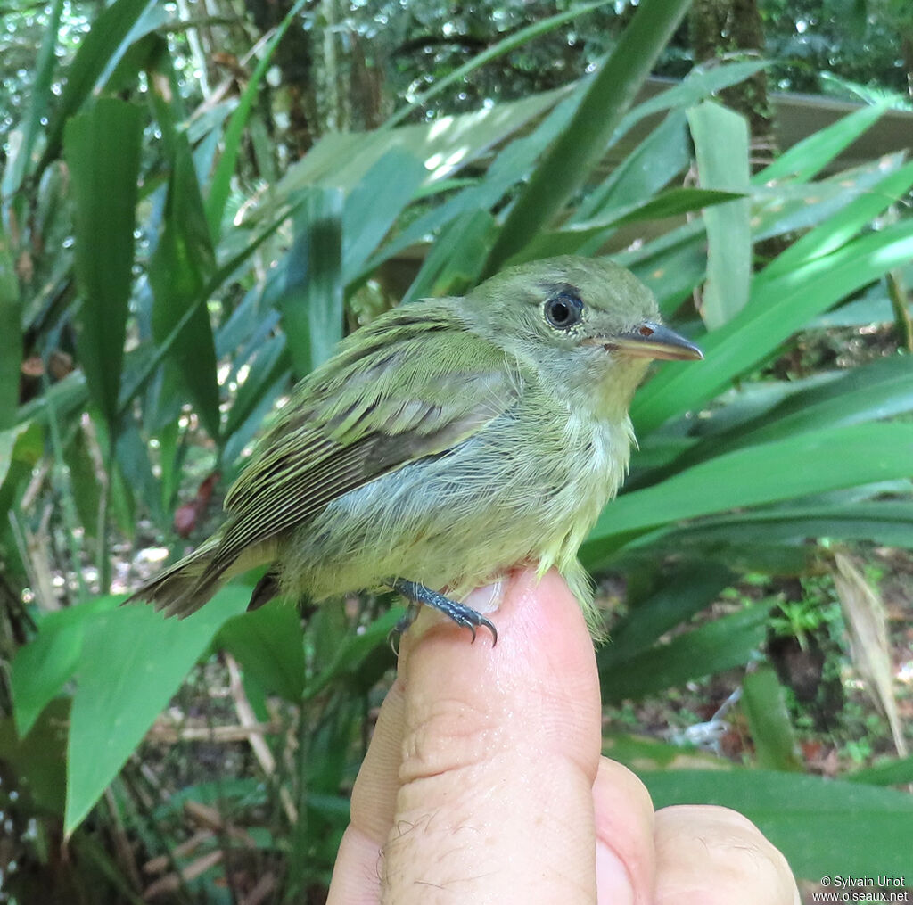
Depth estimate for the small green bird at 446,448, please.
4.6 inches.
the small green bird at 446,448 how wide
1.6 inches.
